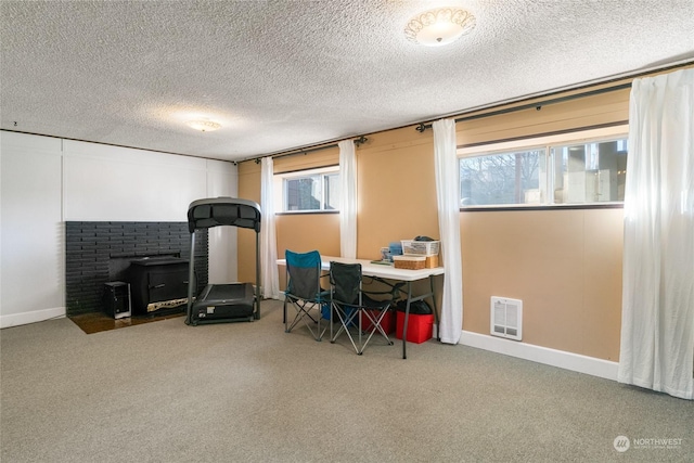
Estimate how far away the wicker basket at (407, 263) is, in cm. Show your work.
Opposite edges: (393, 261), (425, 263)
Real size ≈ 33.8 cm
Size in pixels = √((425 − 393)² + (263 − 261)²) = 32 px
Focal length ≈ 350 px
Distance = focal length × real size / size in pixels = 350 × 33.8 / 32 = 369.7 cm
